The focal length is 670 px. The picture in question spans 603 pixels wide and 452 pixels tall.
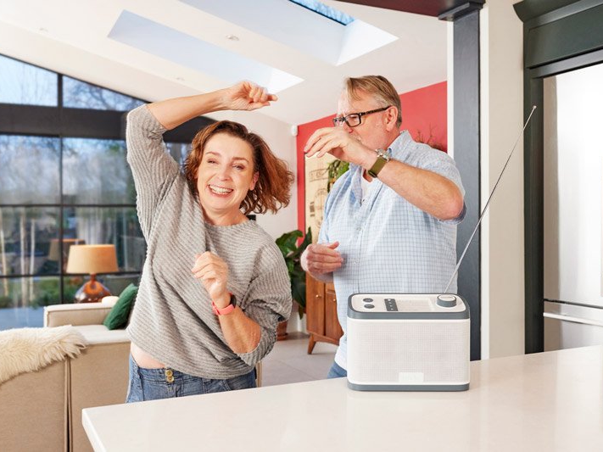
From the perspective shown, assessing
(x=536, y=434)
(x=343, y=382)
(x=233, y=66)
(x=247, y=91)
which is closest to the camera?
(x=536, y=434)

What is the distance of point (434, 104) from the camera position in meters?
5.19

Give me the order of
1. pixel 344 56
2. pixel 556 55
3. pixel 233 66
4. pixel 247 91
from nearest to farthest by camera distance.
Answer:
1. pixel 247 91
2. pixel 556 55
3. pixel 344 56
4. pixel 233 66

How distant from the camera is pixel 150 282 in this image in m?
1.57

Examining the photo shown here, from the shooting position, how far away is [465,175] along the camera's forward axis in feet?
10.6

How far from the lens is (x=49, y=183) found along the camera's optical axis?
7302 mm

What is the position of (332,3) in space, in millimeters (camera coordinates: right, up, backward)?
(188, 1364, -4079)

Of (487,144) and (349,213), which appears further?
(487,144)

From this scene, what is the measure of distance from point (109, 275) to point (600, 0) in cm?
607

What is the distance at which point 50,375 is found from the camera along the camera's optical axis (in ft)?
10.0

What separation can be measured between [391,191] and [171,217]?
61cm

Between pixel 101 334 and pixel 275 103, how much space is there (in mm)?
3762

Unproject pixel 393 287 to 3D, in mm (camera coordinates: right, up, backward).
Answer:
(248, -165, -1794)

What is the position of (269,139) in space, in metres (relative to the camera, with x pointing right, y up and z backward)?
(-0.36, 0.96, -7.42)

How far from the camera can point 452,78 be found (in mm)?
3307

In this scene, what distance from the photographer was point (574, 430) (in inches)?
42.6

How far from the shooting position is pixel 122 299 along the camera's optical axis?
471 centimetres

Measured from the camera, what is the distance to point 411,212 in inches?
70.5

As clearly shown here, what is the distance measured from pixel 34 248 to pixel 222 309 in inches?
251

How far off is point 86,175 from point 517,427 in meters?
7.00

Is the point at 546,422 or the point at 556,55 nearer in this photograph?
the point at 546,422

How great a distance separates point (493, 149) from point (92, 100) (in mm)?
5536
